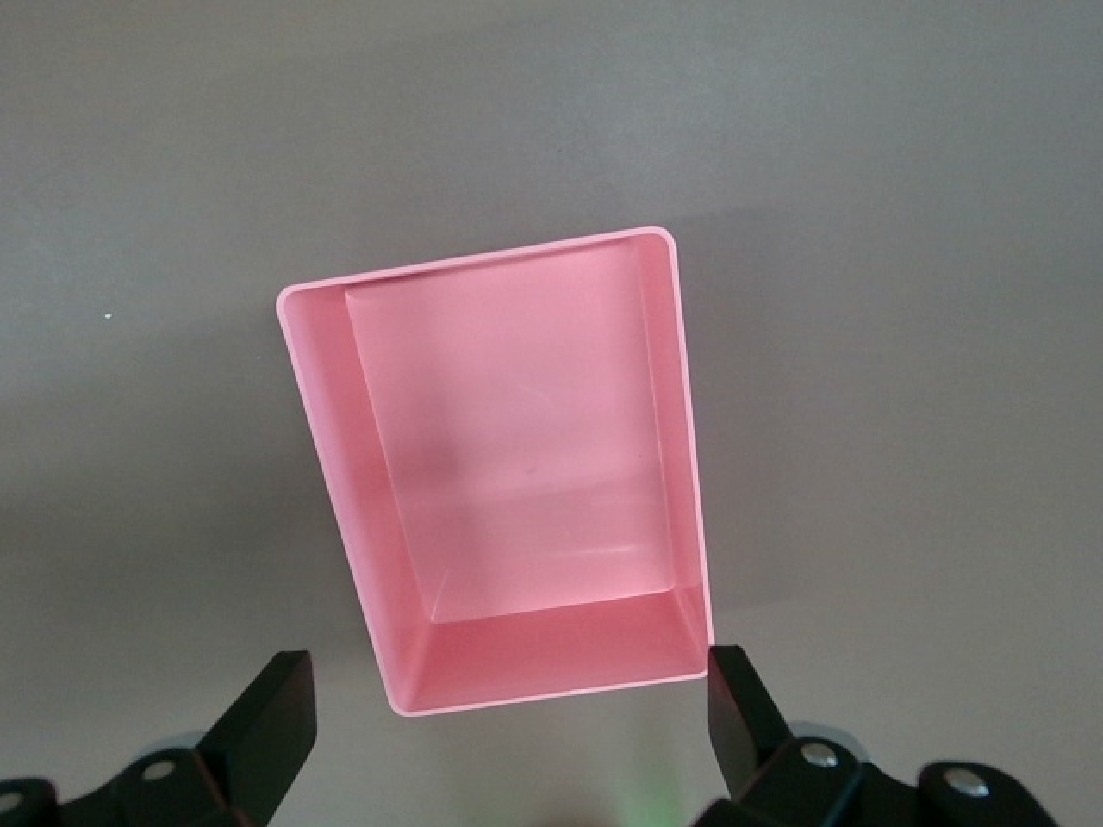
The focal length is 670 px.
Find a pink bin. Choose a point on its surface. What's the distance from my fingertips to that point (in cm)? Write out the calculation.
Where the fingertips would meet: pixel (511, 659), depth ≈ 16.4 cm
Pink bin: pixel (495, 397), depth ≈ 51.7 cm
Ahead = object depth − fingertip depth = 51.7 − 16.4 = 35.3 cm
Right of the fingertips ≈ -3.5 cm
Down from the fingertips ≈ -7.5 cm
Distance = √(ahead² + right² + down²) = √(35.3² + (-3.5)² + (-7.5)²) = 36.3 cm
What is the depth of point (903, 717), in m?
0.617
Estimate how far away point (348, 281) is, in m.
0.395
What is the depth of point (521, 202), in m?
0.473
